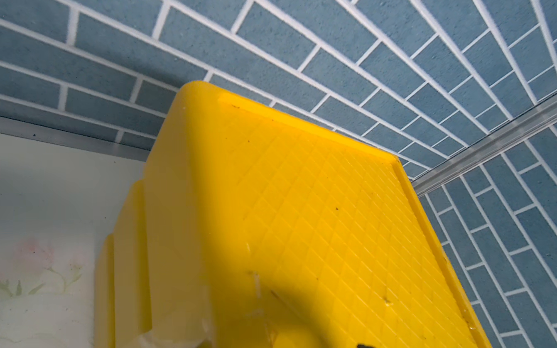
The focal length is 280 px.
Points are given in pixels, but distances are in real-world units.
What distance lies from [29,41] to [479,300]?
2.652 ft

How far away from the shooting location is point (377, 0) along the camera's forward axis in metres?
0.293

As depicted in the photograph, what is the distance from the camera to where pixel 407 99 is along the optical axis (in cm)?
43.4

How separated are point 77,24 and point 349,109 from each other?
0.330 m

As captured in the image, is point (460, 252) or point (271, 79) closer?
point (271, 79)

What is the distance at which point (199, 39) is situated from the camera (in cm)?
27.9

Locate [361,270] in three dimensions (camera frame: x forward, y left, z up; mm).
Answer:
(135, -40, -44)

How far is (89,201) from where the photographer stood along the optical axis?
28.6 centimetres

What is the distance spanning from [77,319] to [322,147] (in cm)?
24.7

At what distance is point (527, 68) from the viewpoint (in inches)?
17.45

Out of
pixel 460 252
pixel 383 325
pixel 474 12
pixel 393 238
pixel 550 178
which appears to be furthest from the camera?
pixel 460 252

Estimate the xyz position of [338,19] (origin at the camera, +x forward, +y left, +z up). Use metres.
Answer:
(0.299, -0.061, 0.147)

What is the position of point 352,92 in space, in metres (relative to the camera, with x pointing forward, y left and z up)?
(0.392, -0.100, 0.102)

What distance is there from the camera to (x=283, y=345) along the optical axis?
86 millimetres

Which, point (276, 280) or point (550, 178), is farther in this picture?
point (550, 178)

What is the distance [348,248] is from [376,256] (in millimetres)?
23

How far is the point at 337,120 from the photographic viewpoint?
43.4cm

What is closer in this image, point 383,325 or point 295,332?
point 295,332

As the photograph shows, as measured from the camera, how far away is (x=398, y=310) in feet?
0.451

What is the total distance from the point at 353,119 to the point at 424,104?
0.116m

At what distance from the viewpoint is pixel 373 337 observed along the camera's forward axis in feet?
0.383

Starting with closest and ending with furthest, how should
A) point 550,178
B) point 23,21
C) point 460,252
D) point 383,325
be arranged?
1. point 383,325
2. point 23,21
3. point 550,178
4. point 460,252

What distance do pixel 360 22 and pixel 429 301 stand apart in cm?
26.2
